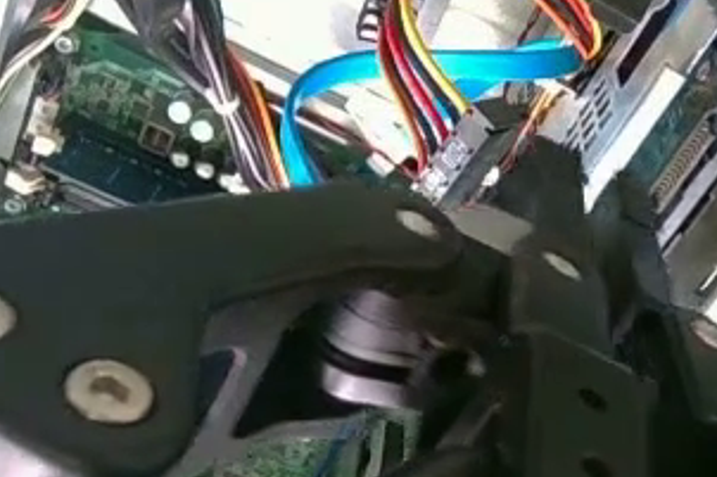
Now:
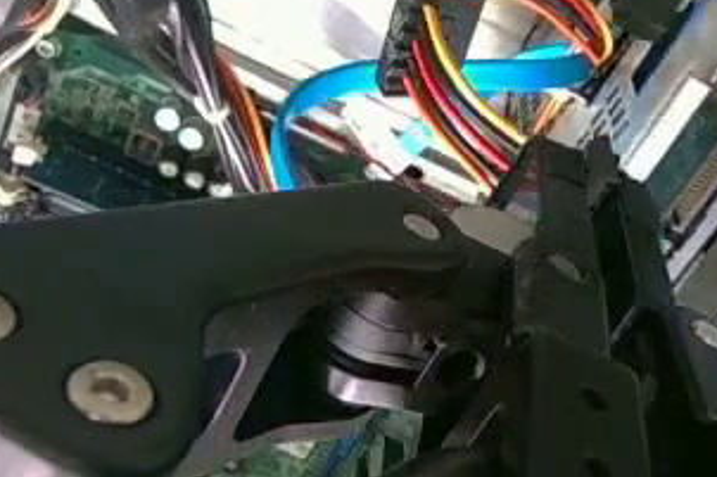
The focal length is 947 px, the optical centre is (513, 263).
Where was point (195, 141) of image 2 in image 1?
[206, 133]
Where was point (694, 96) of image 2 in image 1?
[670, 86]
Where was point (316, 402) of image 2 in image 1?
on the gripper
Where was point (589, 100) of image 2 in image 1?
[579, 93]
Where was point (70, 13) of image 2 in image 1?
[87, 10]
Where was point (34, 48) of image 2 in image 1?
[53, 44]
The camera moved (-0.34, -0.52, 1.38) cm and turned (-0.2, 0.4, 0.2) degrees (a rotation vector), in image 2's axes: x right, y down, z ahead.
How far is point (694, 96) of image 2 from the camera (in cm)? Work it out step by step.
Match in image 1: (670, 86)
Lens distortion: small
Corrected for the turn = (670, 86) rotated by (0.2, -0.4, -0.2) degrees = (663, 82)
Disparity in x = 663 − 694 = -31 px
Pixels from centre = 663 − 513 = 150 px
Depth = (focal length × move right − pixels from centre × move ahead) / disparity = (947 × (-0.34) − 150 × 1.38) / (-31) = (-321.98 − 207) / (-31) = -528.98 / (-31) = 17.1 cm
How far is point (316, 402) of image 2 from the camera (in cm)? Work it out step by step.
Match in image 1: it moves with the camera, so can't triangulate
Depth ≈ 10.6 cm
